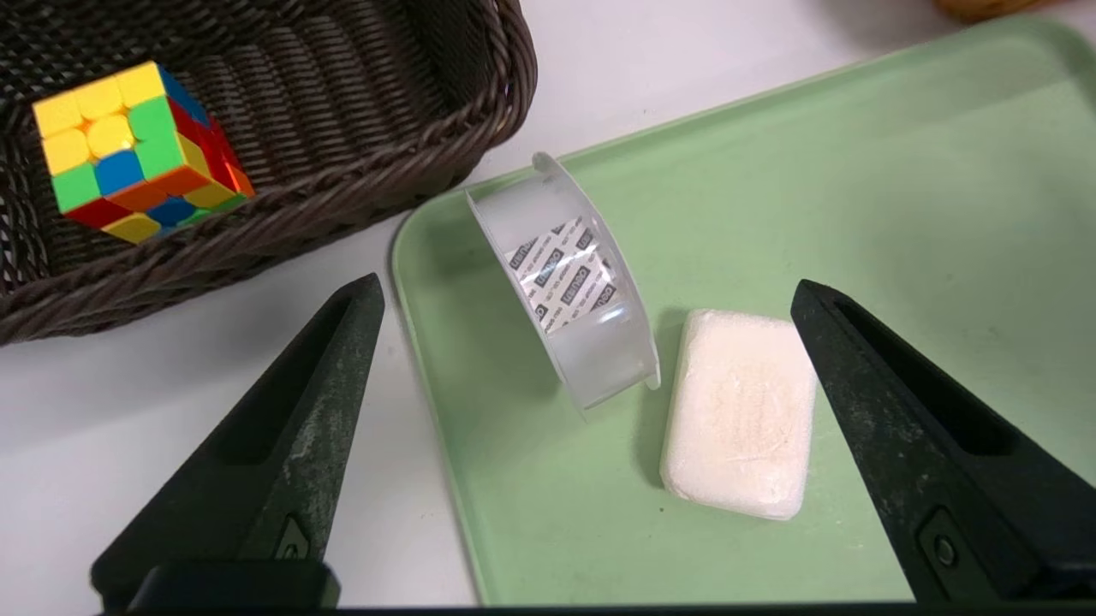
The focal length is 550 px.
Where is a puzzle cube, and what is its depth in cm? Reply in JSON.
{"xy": [136, 149], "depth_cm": 23.2}
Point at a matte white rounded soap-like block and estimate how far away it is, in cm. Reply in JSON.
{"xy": [741, 411], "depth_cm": 23.6}
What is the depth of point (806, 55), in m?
0.309
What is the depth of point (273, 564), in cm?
6.1
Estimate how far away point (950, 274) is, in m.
0.273
